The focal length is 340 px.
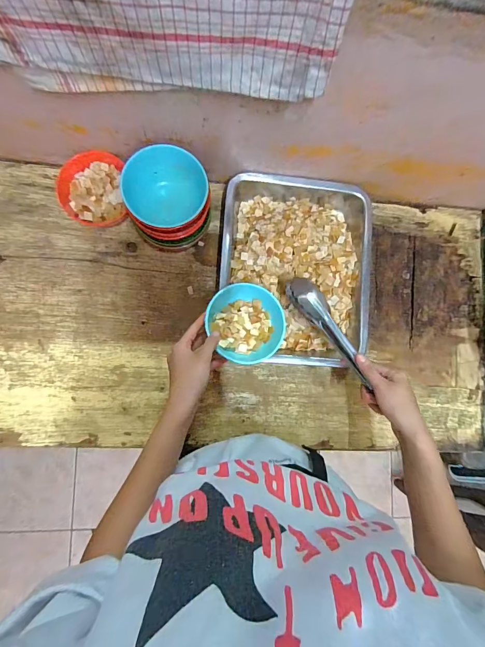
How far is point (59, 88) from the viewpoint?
375 mm

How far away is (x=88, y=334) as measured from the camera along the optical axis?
0.54 meters

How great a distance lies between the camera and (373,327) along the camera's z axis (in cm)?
59.8

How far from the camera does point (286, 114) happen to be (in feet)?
1.35

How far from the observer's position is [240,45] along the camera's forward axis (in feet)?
1.03

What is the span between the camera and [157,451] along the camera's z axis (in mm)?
381

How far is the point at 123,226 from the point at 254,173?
0.766 feet

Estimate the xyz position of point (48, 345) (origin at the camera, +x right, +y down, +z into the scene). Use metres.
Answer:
(-0.302, 0.034, 0.529)

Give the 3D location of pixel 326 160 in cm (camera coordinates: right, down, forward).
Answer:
(12.5, -24.2, 50.5)

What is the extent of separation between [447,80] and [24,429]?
2.284ft

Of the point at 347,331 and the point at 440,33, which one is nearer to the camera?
the point at 440,33

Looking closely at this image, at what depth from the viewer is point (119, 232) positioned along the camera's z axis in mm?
562

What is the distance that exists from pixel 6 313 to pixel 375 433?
0.63m

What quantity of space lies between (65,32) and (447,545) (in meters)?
0.63

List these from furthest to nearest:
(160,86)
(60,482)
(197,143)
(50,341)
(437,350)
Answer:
(60,482) > (437,350) > (50,341) > (197,143) > (160,86)

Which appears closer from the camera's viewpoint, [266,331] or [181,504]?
[181,504]

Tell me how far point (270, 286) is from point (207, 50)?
0.30 metres

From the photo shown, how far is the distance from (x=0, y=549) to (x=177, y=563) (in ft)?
4.59

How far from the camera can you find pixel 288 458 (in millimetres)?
432

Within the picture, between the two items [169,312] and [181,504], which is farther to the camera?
[169,312]

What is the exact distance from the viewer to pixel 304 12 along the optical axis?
282 millimetres

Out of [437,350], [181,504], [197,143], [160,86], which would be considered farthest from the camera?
[437,350]

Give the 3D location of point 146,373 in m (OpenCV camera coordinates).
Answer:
(-0.153, 0.079, 0.542)
